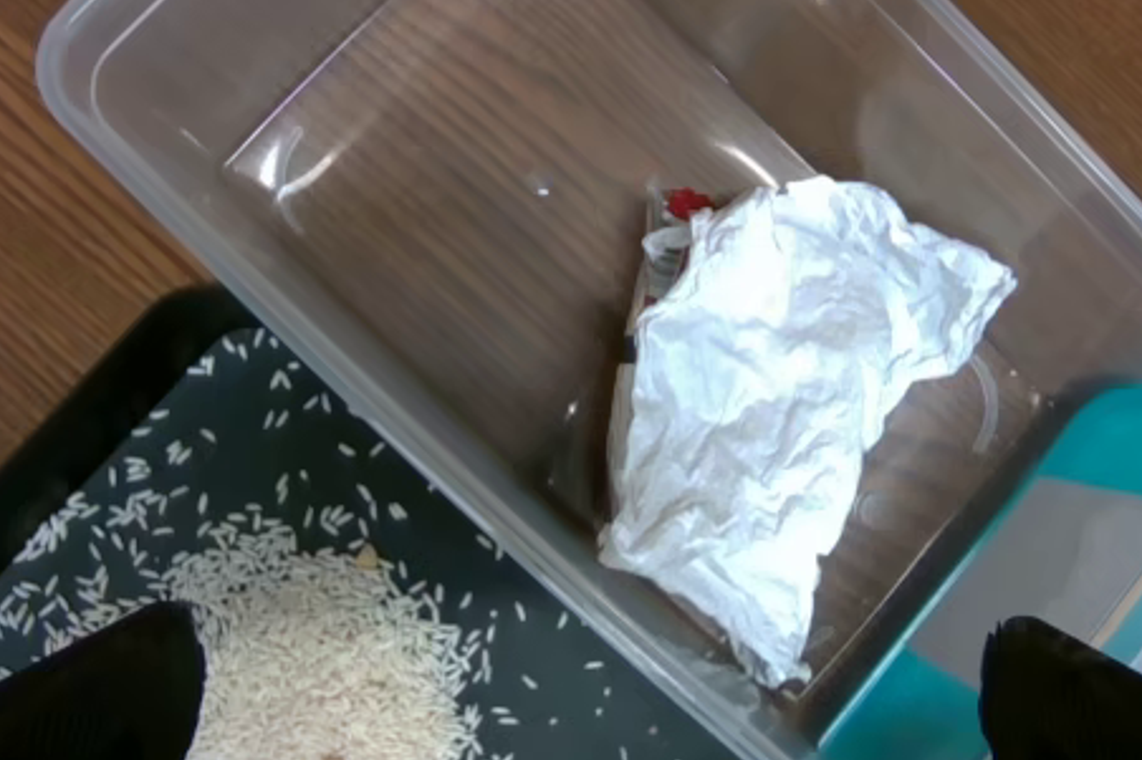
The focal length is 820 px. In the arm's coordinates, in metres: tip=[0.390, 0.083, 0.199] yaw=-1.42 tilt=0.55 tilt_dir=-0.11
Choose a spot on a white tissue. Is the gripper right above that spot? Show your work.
White tissue: at (832, 304)
Spot straight below the gripper: (519, 524)
Offset right in the image ≈ 0.107 m
Offset up in the image ≈ 0.066 m
Image right, in the arm's axes = (cos(yaw), sin(yaw)) = (cos(-1.42), sin(-1.42)) = (0.150, -0.989)
Image up, in the arm's axes = (-sin(yaw), cos(yaw)) = (0.989, 0.150)
Move = offset right × image right + offset up × image up = 0.107 × (0.150, -0.989) + 0.066 × (0.989, 0.150) = (0.081, -0.096) m
Goal = tip + move = (0.390, 0.083) + (0.081, -0.096) = (0.471, -0.013) m
Distance to move = √(0.081² + (-0.096)²) = 0.126 m
Lined up (within 0.02 m)? 0.126 ≥ 0.02, so no
